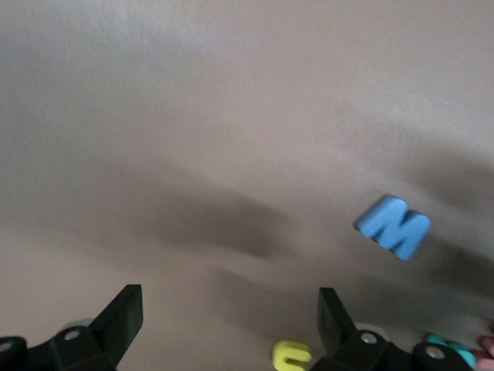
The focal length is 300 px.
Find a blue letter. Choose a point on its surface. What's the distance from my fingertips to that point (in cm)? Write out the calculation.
Where the fingertips would meet: at (230, 302), depth: about 16.4 cm
Blue letter: at (397, 228), depth: about 18.8 cm
Forward = object depth - fingertip depth = 18.8 - 16.4 = 2.4 cm
Right of the fingertips: about 10.3 cm
Down from the fingertips: about -3.7 cm
Total distance = sqrt(forward^2 + right^2 + down^2) = sqrt(2.4^2 + 10.3^2 + (-3.7)^2) = 11.2 cm
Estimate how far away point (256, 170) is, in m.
0.187
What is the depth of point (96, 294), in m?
0.213
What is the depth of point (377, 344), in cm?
10.1
